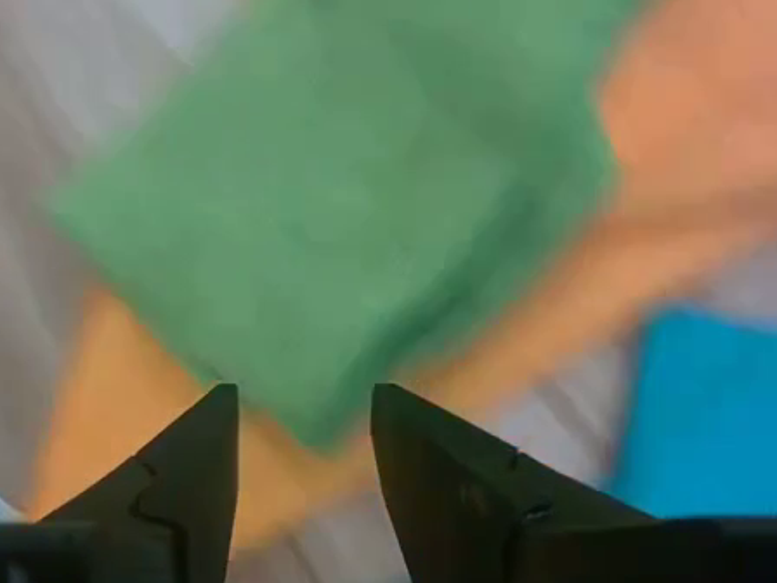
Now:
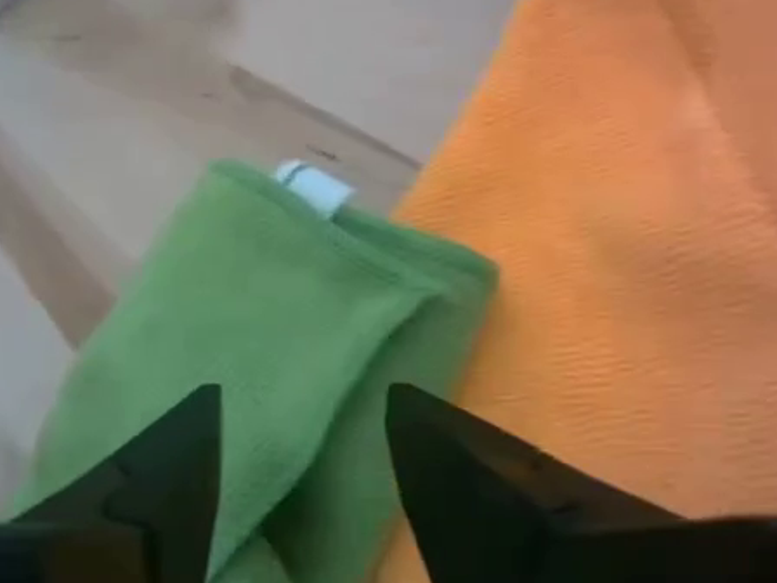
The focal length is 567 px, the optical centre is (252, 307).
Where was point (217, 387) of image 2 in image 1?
on the gripper
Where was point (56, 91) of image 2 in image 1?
out of view
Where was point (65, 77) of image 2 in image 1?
out of view
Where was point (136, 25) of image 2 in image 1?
out of view
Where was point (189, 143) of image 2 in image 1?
out of view
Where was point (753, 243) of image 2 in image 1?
out of view
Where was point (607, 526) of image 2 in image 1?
on the gripper
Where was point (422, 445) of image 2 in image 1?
on the gripper
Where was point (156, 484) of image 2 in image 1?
on the gripper
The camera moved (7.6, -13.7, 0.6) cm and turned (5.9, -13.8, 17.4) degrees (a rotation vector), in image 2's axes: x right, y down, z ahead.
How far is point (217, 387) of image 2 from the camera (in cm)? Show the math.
Match in image 1: it moves with the camera, so can't triangulate
Depth by eye ~ 10.2 cm
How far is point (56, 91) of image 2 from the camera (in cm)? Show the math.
Match in image 1: out of view, so can't triangulate
Depth by eye ~ 28.8 cm
